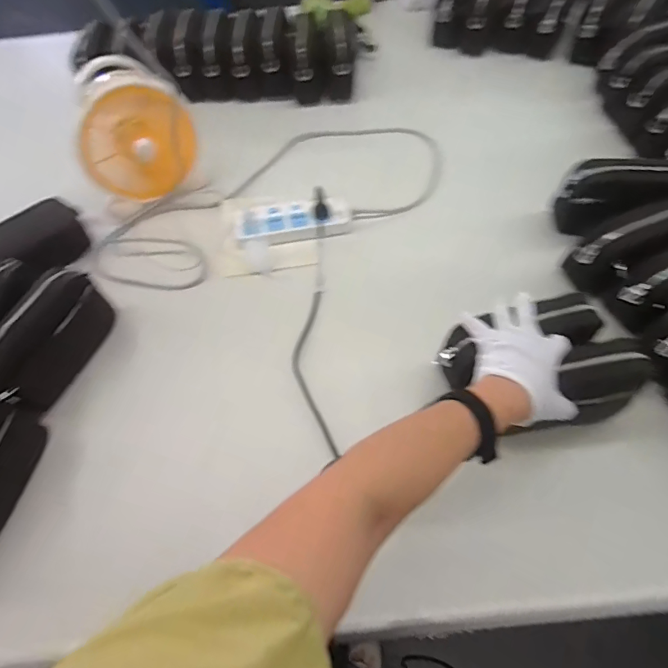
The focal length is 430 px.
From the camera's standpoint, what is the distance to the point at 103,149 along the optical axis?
698 mm

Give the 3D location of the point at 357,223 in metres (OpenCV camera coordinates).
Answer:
(0.039, -0.197, 0.767)

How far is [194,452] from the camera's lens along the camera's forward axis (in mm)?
676

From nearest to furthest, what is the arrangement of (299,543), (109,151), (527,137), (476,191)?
1. (299,543)
2. (109,151)
3. (476,191)
4. (527,137)

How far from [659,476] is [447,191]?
549 millimetres

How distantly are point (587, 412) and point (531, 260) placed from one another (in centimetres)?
26.6

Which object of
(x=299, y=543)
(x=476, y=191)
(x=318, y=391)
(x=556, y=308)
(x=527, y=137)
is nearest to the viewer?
(x=299, y=543)

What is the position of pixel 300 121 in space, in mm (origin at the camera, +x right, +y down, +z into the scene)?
(-80, -496, 995)

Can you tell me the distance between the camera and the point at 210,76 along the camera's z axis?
3.102 ft

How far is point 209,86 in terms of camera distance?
0.959 m

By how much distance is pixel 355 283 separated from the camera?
731 mm

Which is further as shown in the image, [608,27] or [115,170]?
[608,27]

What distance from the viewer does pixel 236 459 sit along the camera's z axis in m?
0.687

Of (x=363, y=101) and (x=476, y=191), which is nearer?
(x=476, y=191)

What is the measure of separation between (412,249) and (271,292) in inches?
10.11

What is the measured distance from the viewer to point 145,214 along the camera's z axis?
0.828m

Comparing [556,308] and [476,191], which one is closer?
[556,308]

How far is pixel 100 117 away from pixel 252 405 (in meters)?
0.521

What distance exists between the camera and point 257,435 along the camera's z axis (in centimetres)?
69.7

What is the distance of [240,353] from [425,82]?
81.1 centimetres

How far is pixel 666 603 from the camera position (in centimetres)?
49.7

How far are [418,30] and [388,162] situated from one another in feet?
1.721

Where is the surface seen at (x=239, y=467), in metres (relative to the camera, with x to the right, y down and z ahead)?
(-0.152, 0.211, 0.684)
